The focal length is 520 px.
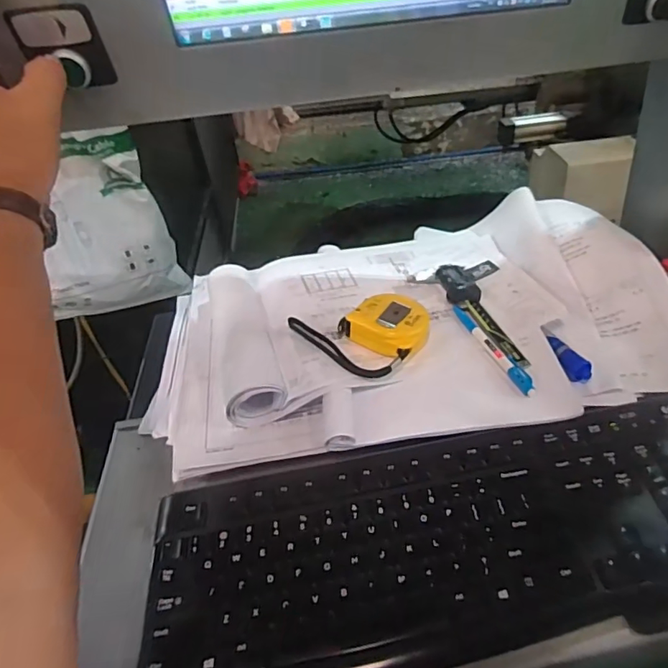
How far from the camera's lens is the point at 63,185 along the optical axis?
69.3cm

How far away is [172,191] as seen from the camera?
6.379ft

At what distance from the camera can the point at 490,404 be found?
1.411 ft

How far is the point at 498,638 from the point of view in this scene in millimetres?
314

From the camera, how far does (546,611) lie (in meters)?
0.32

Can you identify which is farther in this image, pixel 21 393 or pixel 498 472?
pixel 498 472

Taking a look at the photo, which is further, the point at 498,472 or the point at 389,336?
the point at 389,336

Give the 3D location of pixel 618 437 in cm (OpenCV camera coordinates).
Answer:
(22.7, 8.2, 38.9)

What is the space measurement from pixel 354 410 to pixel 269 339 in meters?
0.12

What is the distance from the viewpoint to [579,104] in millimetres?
2018

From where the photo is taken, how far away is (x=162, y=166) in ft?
6.06

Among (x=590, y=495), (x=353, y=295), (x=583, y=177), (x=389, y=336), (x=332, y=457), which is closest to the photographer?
(x=590, y=495)

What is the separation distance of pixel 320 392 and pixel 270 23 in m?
0.31

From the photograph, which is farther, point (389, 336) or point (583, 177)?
point (583, 177)

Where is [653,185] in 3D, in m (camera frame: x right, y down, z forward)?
(0.377, -0.174, 0.569)

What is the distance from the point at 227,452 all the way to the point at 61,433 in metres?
0.14

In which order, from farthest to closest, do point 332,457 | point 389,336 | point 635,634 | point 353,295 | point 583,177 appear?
point 583,177 → point 353,295 → point 389,336 → point 332,457 → point 635,634

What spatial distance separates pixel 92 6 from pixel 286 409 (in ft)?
1.14

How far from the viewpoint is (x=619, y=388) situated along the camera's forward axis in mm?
439

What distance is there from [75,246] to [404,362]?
47.2cm

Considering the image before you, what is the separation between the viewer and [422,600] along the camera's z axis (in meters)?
0.33

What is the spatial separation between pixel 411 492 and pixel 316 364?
14.7 cm

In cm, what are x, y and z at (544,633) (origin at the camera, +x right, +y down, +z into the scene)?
(13.3, 18.9, 31.4)
